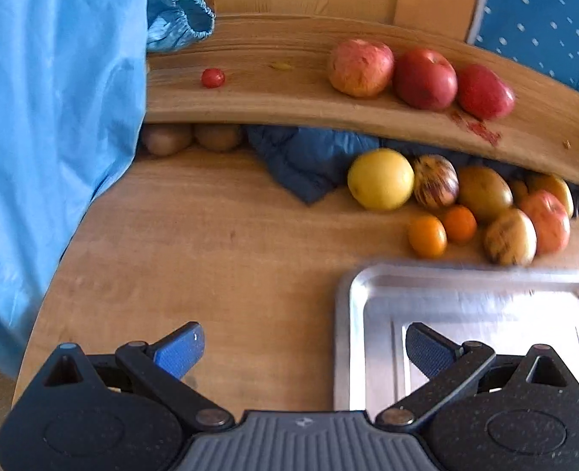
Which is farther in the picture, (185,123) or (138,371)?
(185,123)

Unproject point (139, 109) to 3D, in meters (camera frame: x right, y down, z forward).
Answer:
(-0.155, -0.130, 0.279)

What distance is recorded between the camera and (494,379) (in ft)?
0.241

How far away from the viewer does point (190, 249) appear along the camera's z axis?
0.266 meters

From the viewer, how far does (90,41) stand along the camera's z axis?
0.692 ft

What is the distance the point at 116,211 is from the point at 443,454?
0.330m

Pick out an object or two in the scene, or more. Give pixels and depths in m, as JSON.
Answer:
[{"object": "bare metal tray", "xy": [355, 294], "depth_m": 0.233}, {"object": "yellow apple", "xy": [380, 179], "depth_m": 0.274}, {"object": "small red tomato", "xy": [212, 77], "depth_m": 0.307}]

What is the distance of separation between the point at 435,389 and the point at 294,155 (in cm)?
26.7

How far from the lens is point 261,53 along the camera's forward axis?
0.330 metres

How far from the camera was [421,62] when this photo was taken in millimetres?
266

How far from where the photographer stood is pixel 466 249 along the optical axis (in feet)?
0.898

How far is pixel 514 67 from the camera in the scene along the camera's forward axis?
0.911 ft

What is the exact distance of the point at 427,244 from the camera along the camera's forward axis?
259mm

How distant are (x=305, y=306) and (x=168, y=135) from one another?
0.238m

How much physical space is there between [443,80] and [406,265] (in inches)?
7.52

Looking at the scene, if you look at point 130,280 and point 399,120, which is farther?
point 399,120

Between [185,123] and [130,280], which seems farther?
[185,123]

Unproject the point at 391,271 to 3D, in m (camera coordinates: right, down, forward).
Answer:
(0.083, 0.029, 0.246)
